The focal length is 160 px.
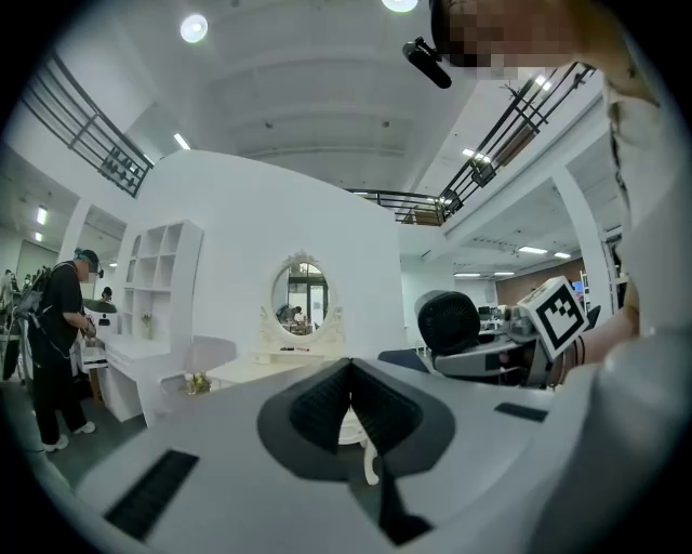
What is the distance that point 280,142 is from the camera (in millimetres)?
3679

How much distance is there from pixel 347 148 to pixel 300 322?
5.080 meters

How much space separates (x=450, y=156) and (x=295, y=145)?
4.494m

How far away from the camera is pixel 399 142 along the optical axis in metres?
3.774

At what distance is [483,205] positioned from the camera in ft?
6.700

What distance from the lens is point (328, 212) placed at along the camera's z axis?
1381 millimetres

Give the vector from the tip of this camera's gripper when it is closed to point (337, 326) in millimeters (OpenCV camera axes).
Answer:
(-76, 304, 1060)

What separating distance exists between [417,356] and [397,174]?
5.693 m

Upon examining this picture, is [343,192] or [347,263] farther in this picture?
[343,192]

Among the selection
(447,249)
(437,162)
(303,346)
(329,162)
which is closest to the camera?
(303,346)

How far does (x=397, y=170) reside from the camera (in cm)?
472.9

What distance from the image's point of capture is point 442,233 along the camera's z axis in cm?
316.2

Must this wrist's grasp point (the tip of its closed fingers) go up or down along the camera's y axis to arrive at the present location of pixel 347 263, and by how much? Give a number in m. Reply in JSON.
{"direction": "up", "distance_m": 0.166}

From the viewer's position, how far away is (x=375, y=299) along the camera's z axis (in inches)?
49.42

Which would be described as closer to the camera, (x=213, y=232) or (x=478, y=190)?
(x=213, y=232)

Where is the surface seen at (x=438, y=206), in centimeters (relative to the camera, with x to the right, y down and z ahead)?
(213.4, -167.3, 335.8)

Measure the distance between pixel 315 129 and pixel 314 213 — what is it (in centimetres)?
399.7

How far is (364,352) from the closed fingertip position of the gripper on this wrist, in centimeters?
118.2

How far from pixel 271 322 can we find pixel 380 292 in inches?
33.92

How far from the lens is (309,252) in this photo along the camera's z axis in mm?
1285

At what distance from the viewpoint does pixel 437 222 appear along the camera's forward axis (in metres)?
3.234

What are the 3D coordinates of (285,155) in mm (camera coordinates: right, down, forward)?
(-1863, -3738, 4138)

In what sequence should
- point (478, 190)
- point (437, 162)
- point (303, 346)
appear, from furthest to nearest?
point (437, 162) > point (478, 190) > point (303, 346)

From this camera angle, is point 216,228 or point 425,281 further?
point 425,281

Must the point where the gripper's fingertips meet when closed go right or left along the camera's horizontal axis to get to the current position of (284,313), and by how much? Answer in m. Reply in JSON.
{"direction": "left", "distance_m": 0.491}

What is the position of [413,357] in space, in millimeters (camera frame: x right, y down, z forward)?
(506, 611, 1124)

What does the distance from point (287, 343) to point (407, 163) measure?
19.018 feet
